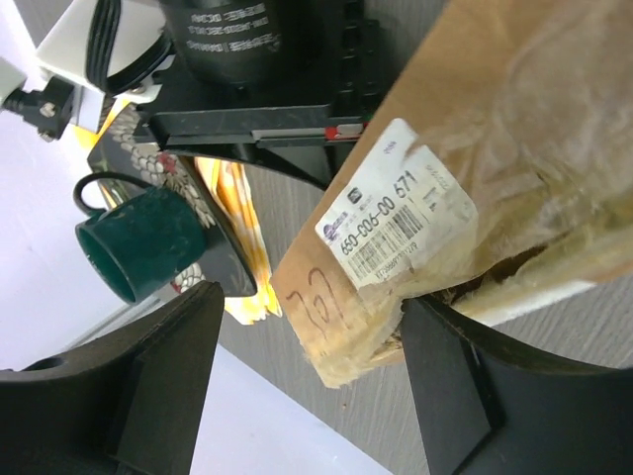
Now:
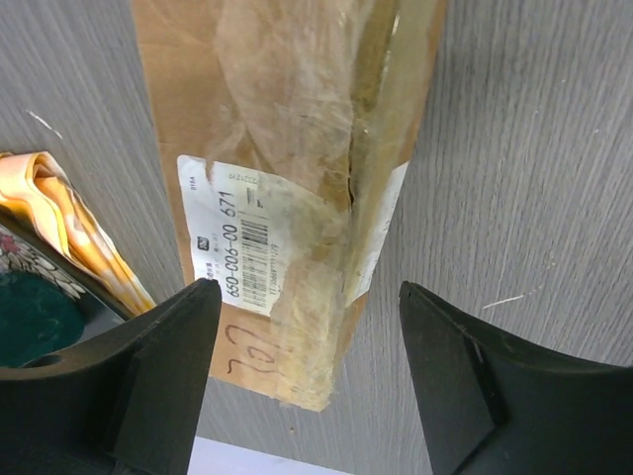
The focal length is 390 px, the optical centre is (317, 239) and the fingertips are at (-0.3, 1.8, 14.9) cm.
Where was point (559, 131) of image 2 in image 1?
out of view
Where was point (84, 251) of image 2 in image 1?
[226, 192]
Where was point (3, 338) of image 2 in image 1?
[147, 241]
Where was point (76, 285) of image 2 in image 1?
[210, 217]
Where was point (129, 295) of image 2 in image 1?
[248, 239]
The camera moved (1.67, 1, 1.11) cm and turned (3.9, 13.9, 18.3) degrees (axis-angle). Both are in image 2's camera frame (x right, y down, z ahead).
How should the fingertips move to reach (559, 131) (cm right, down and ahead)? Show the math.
In image 1: out of view, so can't triangulate
Estimated depth: about 16.1 cm
Right of the camera = (x - centre x) * depth / focal length = (559 - 317) * 16.1 / 390 = 10.0 cm
Down from the camera = (y - centre y) * depth / focal length = (131 - 239) * 16.1 / 390 = -4.5 cm
From the fingertips = (right, down, depth) - fingertips = (10.0, -4.5, 16.1) - (-0.3, 1.8, 14.9) = (10.3, -6.3, 1.2) cm
Between the fingers? no
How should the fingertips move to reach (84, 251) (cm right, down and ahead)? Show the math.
In image 1: (226, 192)
Lens distortion: small, but the point shifts too little to triangulate reliably
Estimated depth: about 27.8 cm
Right of the camera: about -16.8 cm
Down from the camera: about 0.9 cm
From the fingertips = (right, down, depth) - fingertips = (-16.8, 0.9, 27.8) - (-0.3, 1.8, 14.9) = (-16.5, -0.9, 12.9) cm
Between the fingers? no
